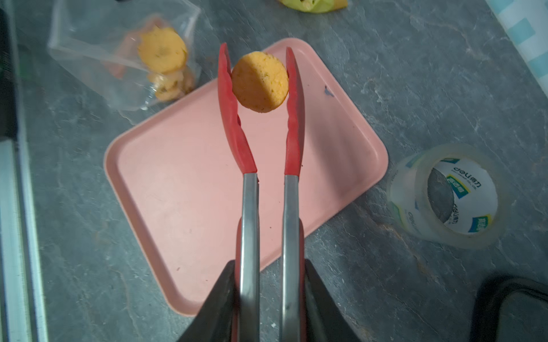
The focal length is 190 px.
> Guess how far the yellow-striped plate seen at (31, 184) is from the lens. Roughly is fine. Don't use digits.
No yellow-striped plate in this image
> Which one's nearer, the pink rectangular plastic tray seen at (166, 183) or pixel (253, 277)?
Pixel (253, 277)
